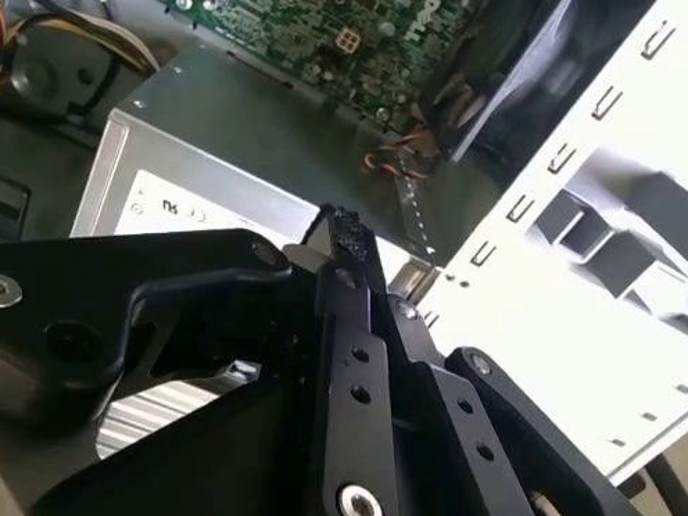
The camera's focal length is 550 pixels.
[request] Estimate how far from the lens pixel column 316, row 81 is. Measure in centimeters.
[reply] It's about 33.3 cm away.
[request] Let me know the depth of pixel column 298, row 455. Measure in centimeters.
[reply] I'd say 7.2 cm.
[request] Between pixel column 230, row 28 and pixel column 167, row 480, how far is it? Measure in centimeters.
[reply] Roughly 30.4 cm.
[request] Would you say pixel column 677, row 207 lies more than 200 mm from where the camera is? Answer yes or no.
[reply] Yes
